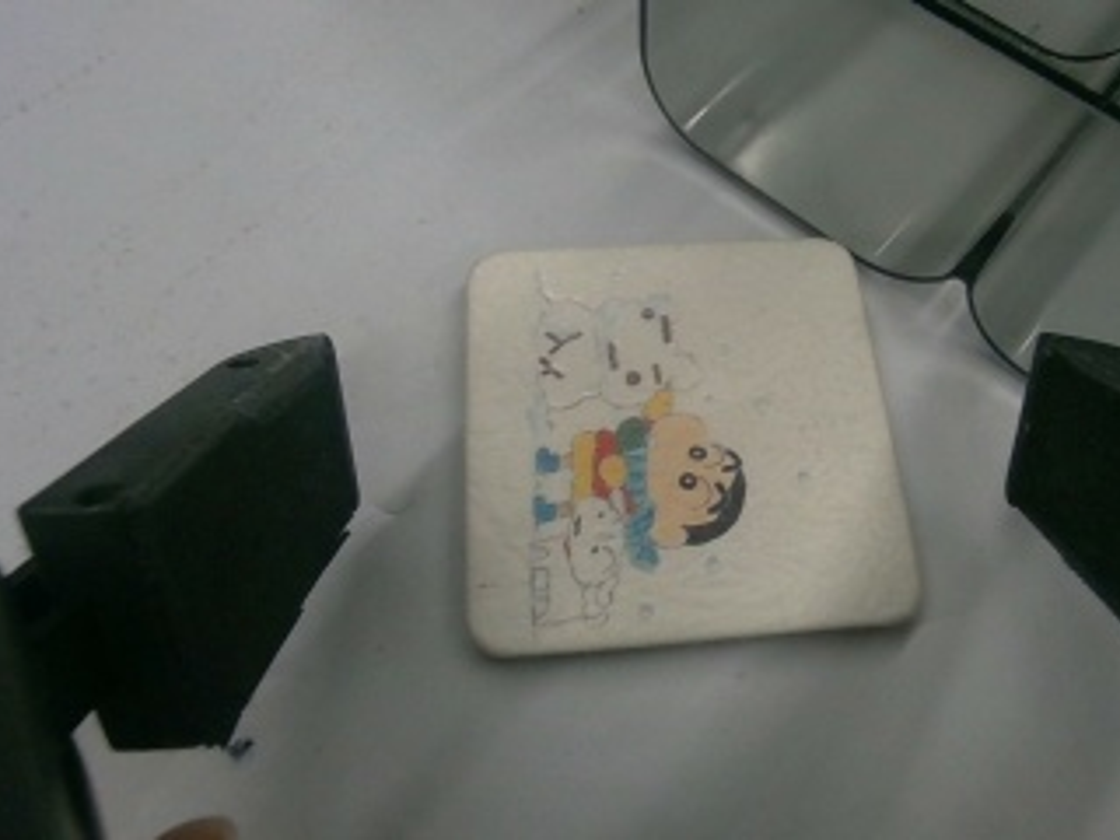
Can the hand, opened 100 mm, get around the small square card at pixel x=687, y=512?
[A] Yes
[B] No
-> [A]
